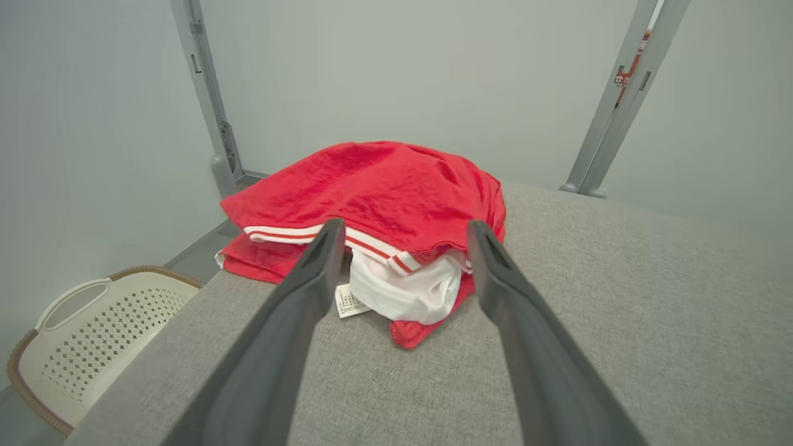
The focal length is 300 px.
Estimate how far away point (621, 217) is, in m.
0.382
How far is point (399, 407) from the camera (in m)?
0.198
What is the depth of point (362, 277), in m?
0.234
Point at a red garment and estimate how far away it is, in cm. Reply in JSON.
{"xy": [406, 191], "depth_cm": 25.8}
